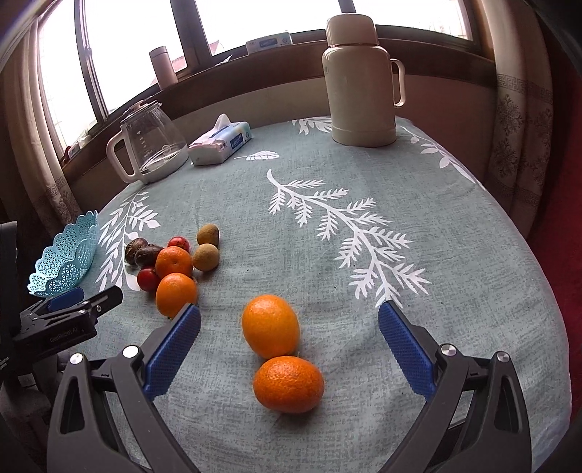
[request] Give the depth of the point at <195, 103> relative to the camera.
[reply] 55.4 centimeters
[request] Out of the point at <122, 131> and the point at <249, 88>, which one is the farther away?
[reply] The point at <249, 88>
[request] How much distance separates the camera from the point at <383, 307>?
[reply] 10.5 centimeters
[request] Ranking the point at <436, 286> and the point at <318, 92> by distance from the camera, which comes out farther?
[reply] The point at <318, 92>
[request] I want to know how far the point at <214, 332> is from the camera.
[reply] 16.4 centimeters
